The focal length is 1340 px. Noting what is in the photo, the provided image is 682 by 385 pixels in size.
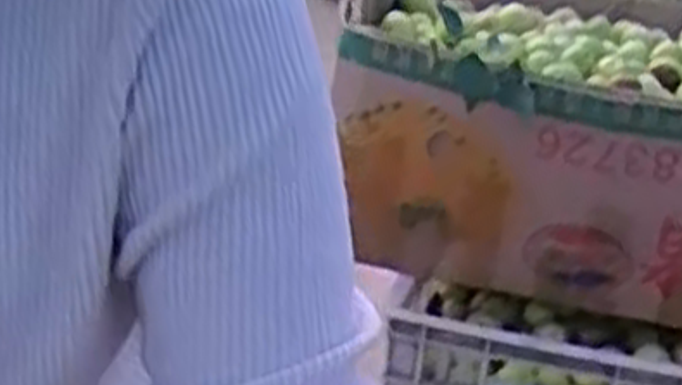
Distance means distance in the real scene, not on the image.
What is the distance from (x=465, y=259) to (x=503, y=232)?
0.056m

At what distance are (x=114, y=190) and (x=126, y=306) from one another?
0.085 m

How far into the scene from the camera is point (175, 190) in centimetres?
54.6

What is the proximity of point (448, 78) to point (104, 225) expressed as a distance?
59.0 centimetres

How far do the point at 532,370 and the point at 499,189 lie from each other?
6.46 inches

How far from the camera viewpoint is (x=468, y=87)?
43.59 inches

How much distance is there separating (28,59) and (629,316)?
30.65 inches

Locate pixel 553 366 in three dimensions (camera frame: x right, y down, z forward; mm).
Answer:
(185, 152, 1157)

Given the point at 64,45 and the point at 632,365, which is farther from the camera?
the point at 632,365

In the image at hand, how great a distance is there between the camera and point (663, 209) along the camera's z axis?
1105mm

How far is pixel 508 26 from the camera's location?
4.296 ft

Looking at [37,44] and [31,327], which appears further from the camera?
[31,327]

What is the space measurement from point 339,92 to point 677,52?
347 millimetres

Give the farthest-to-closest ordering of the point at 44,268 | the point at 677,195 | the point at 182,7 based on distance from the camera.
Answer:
1. the point at 677,195
2. the point at 44,268
3. the point at 182,7

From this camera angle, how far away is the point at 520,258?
117.0 cm

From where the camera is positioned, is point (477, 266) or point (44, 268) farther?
point (477, 266)

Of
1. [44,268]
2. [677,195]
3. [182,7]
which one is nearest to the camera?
[182,7]

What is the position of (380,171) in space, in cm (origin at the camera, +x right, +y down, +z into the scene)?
(3.4, -1.8, 115.9)

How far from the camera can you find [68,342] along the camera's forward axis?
60.2 centimetres

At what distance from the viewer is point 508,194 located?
1129mm

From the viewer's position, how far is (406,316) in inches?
45.69

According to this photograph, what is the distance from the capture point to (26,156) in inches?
21.45

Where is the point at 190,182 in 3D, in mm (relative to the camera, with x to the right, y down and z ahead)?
(-59, -4, 531)
